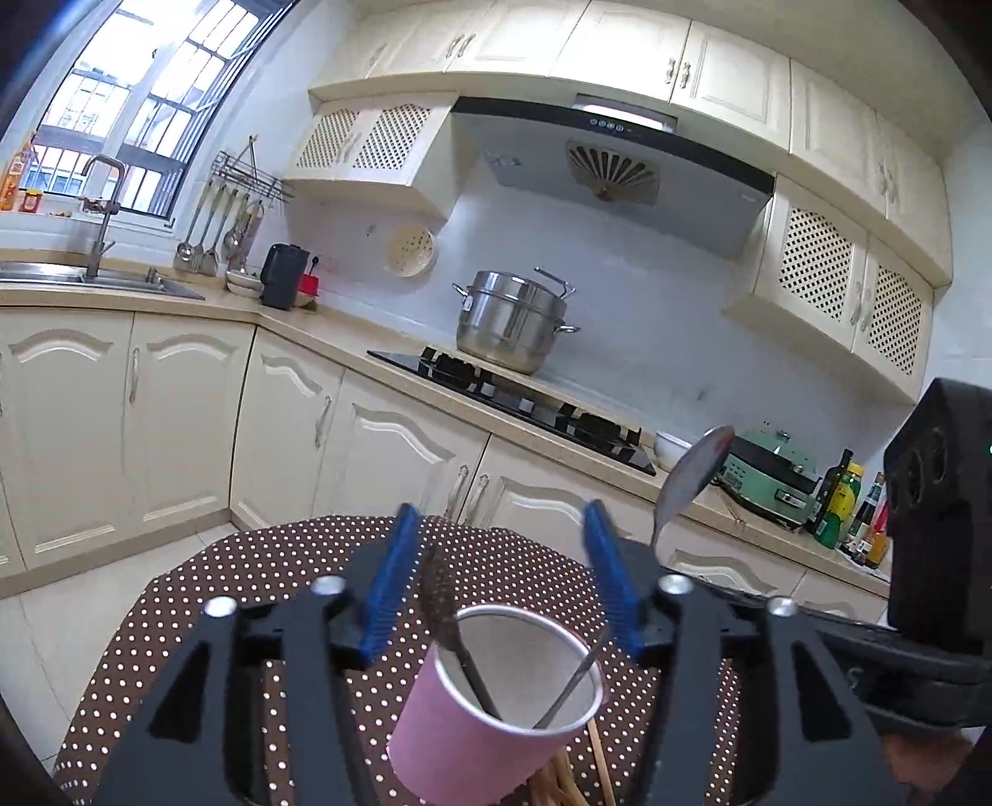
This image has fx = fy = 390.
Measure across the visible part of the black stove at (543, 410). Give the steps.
Physical size: about 74.3 cm
Edges: (404, 354), (645, 452)
Size in the image = sqrt((645 - 404)^2 + (452 - 354)^2) = 260 px
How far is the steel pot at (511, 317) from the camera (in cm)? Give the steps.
Physical size: about 28.4 cm
Edges: (458, 326), (563, 318)
Size in the image = sqrt((563 - 458)^2 + (326 - 318)^2) = 105 px
Depth = focal length * physical size / size in the image = 390 * 28.4 / 105 = 105.5 cm
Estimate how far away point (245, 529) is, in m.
1.067
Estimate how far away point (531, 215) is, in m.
1.288
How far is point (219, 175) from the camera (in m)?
0.965
